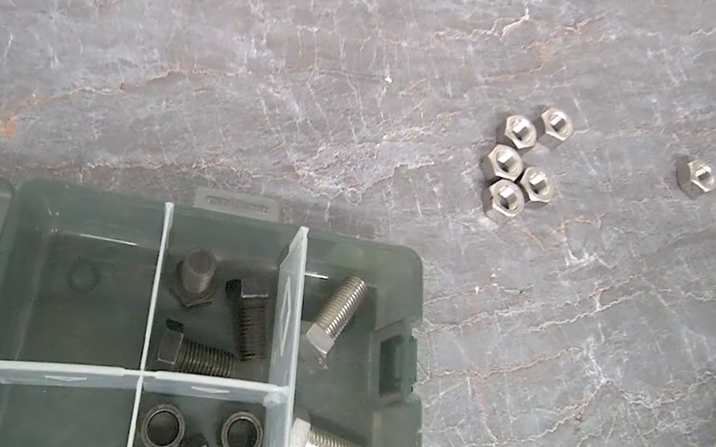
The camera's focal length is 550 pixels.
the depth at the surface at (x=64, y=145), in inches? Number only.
11.5

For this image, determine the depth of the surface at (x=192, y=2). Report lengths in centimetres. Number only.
35.4

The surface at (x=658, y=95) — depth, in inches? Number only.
18.8

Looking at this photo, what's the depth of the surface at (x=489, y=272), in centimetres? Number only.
36.2

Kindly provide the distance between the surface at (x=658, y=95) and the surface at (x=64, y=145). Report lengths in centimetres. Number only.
45.1

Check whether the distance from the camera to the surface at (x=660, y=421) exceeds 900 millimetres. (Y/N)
N.

